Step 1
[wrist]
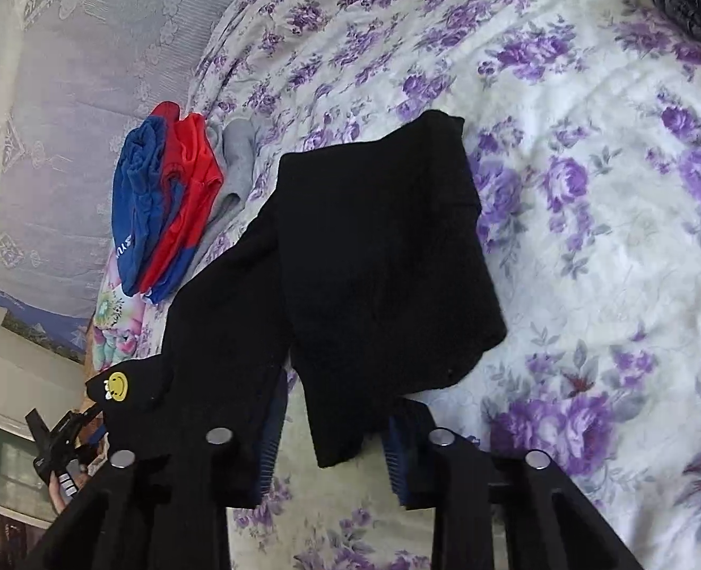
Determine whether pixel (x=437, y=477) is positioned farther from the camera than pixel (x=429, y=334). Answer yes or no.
no
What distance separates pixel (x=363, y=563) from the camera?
approx. 9 cm
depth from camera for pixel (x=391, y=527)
approx. 9 cm
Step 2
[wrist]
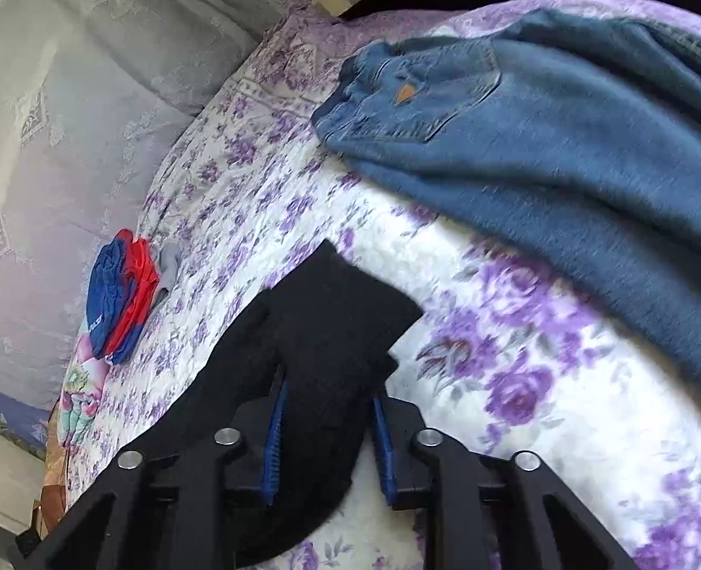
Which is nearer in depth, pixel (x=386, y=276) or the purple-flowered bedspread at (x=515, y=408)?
the purple-flowered bedspread at (x=515, y=408)
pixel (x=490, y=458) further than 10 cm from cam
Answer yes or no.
no
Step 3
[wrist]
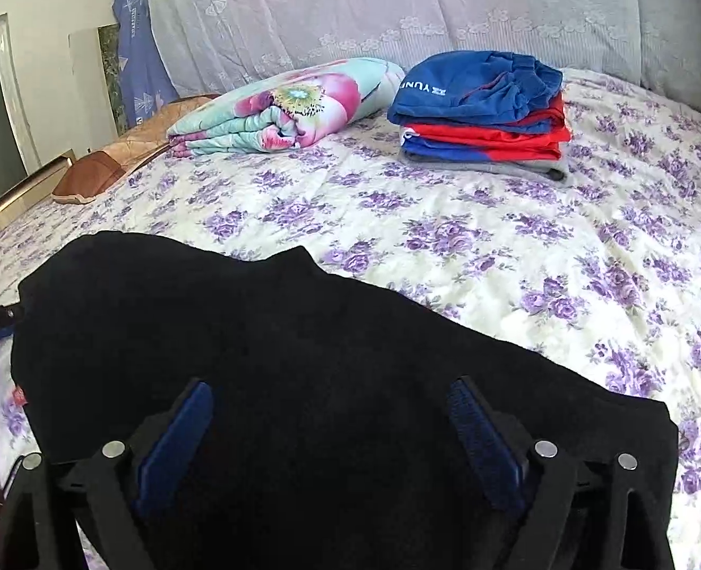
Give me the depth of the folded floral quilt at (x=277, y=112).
approx. 47 cm
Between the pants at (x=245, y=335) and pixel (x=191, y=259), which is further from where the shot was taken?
pixel (x=191, y=259)
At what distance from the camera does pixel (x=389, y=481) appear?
approx. 12 cm
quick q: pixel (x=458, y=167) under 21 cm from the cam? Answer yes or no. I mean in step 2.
yes
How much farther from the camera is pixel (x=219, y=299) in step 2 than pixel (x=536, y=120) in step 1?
20 cm
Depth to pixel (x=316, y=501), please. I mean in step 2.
approx. 10 cm
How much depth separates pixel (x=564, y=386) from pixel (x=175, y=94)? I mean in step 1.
approx. 45 cm
